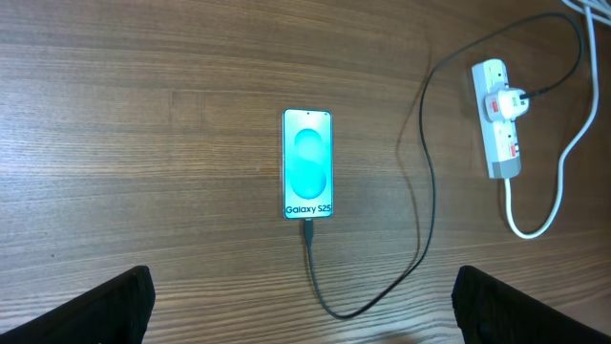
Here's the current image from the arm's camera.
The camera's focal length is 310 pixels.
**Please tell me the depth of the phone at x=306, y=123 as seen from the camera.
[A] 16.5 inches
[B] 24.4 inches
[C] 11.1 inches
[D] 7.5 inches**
A

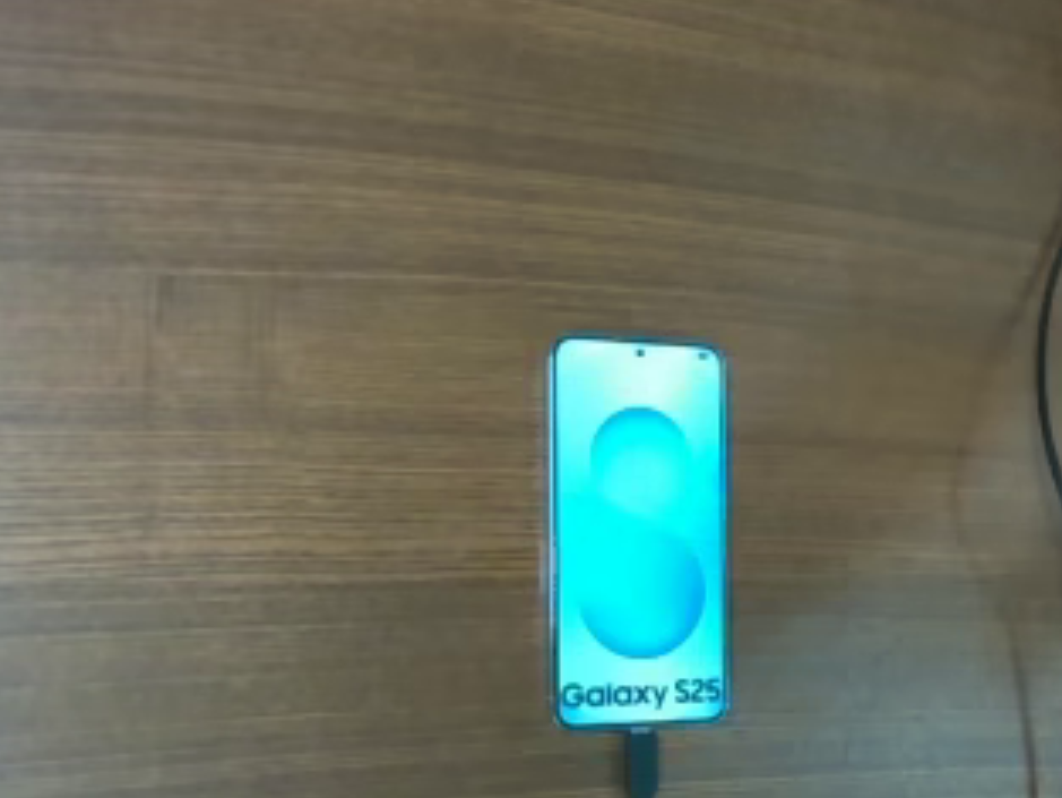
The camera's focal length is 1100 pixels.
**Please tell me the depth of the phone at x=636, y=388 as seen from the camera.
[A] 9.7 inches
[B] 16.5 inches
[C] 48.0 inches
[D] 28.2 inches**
B

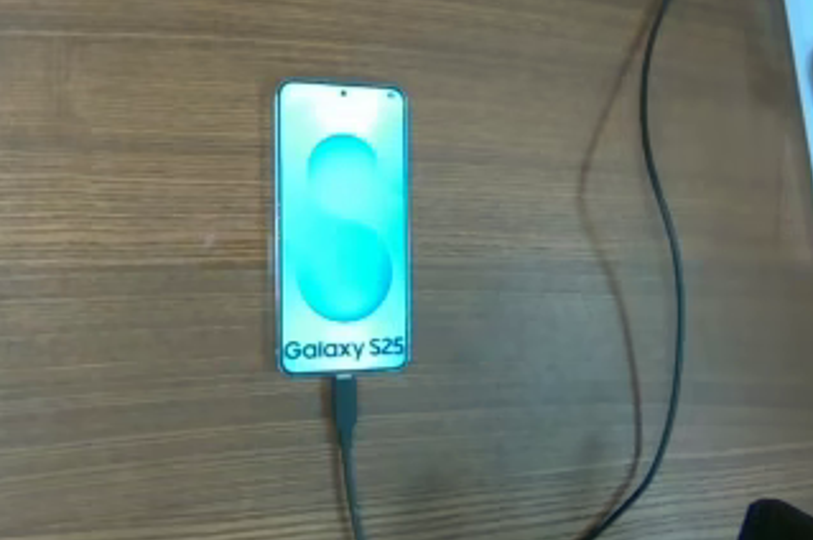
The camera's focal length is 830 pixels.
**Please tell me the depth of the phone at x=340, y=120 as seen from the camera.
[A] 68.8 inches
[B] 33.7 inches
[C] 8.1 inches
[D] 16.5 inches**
D

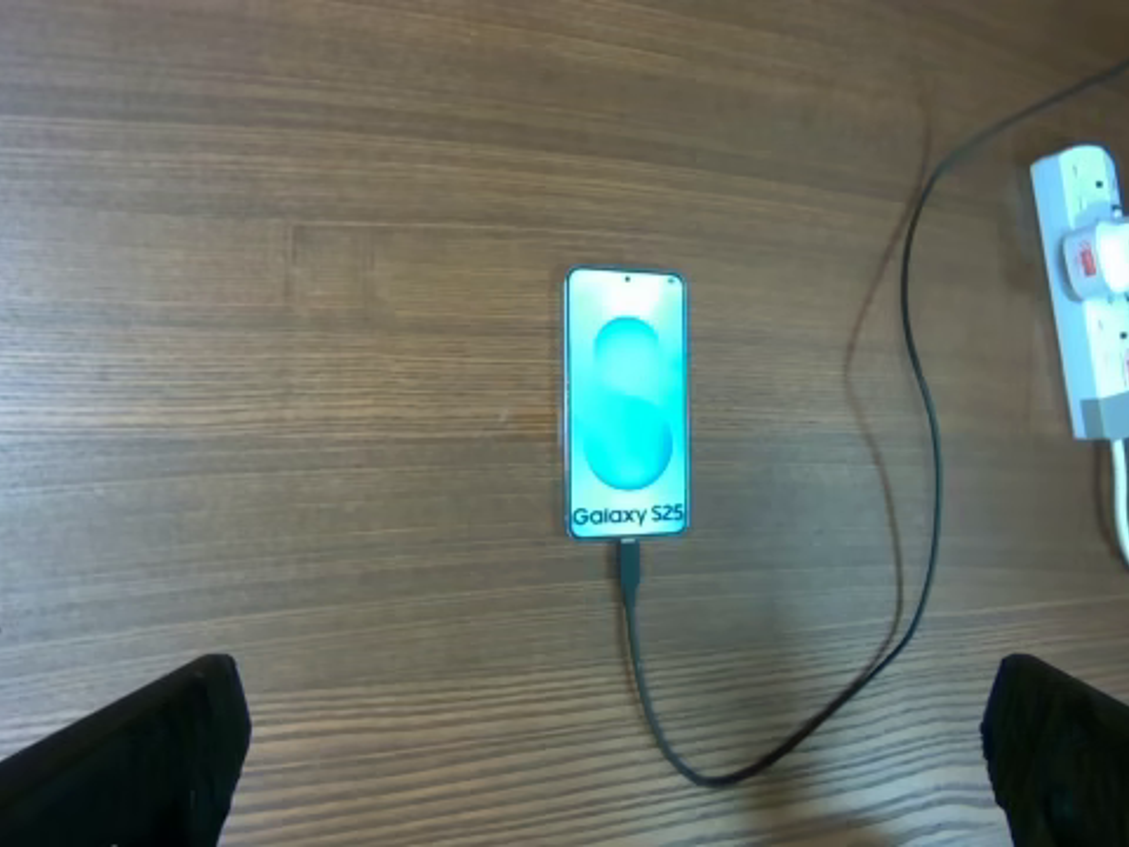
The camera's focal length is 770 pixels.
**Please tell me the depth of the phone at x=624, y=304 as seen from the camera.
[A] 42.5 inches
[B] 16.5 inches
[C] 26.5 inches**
B

